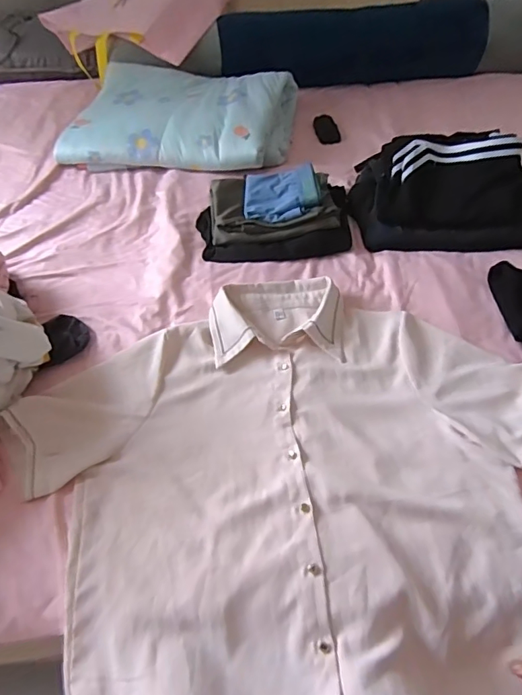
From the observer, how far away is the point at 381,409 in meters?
0.695

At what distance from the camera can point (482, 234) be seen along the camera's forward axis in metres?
0.901

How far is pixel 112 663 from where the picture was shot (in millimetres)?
528

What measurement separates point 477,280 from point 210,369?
48.4cm

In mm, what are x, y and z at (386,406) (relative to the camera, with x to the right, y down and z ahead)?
(176, 84, 698)

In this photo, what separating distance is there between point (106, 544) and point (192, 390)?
0.232 m

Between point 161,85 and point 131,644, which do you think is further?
point 161,85

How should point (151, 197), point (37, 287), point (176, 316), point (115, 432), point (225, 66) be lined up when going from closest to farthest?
point (115, 432), point (176, 316), point (37, 287), point (151, 197), point (225, 66)

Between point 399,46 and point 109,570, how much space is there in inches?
56.36

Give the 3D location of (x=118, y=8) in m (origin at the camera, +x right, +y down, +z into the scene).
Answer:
(-0.389, -0.927, 1.333)

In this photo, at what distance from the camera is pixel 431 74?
1.356 metres

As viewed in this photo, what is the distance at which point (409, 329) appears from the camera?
0.766 meters

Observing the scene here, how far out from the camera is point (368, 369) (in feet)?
2.402

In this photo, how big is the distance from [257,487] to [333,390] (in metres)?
0.185

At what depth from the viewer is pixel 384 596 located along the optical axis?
0.527 m

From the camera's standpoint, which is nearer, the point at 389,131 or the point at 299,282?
the point at 299,282

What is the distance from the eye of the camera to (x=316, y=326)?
76.4cm

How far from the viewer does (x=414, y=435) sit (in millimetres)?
663

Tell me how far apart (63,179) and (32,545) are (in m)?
0.863

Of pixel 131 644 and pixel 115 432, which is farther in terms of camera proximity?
pixel 115 432

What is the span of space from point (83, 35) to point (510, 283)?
4.160 ft

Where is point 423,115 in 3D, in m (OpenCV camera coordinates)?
(0.405, -0.581, 1.240)

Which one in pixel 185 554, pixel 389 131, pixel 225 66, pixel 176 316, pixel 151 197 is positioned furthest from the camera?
pixel 225 66
